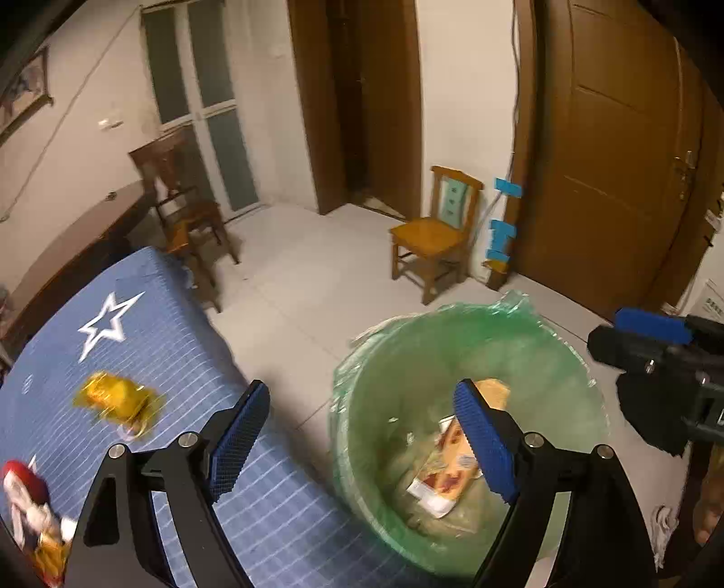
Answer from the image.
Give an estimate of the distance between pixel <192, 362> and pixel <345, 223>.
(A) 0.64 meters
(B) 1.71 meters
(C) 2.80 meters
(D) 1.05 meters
B
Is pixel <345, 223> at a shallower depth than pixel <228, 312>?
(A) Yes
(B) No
B
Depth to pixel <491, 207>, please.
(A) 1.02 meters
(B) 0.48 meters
A
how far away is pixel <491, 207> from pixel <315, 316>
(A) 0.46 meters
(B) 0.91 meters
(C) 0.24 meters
B
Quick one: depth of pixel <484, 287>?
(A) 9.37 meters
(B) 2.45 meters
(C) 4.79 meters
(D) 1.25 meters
D
